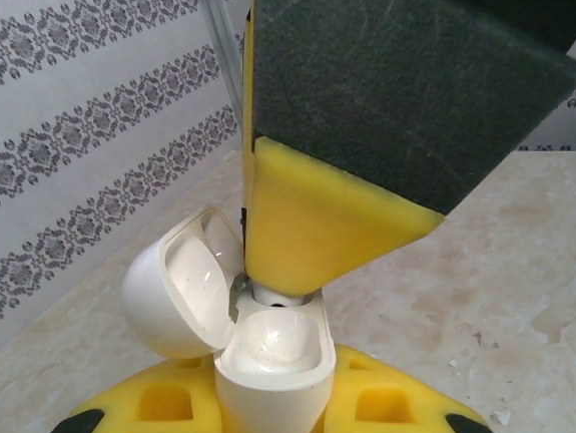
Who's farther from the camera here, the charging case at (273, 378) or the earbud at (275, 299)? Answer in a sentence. In this photo, of the charging case at (273, 378) and the earbud at (275, 299), the more distant one is the earbud.
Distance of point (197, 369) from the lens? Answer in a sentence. The distance between the lens and point (197, 369) is 2.9 in.
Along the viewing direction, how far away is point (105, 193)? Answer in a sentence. Seen from the camera, point (105, 193) lies at a depth of 25.8 in.
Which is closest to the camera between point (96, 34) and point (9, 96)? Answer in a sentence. Of the two, point (96, 34) and point (9, 96), the one nearest the camera is point (9, 96).
